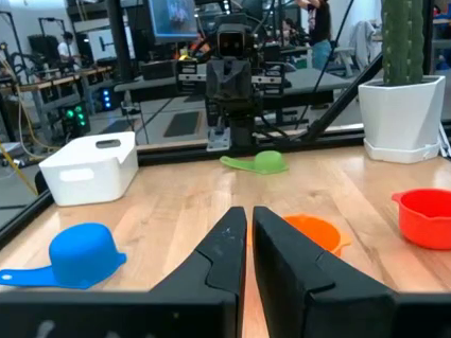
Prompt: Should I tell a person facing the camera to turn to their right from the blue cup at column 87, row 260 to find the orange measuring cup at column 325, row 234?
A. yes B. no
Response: B

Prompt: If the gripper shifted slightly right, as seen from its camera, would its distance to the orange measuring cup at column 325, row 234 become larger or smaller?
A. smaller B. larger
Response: A

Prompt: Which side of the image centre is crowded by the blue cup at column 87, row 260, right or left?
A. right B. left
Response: B

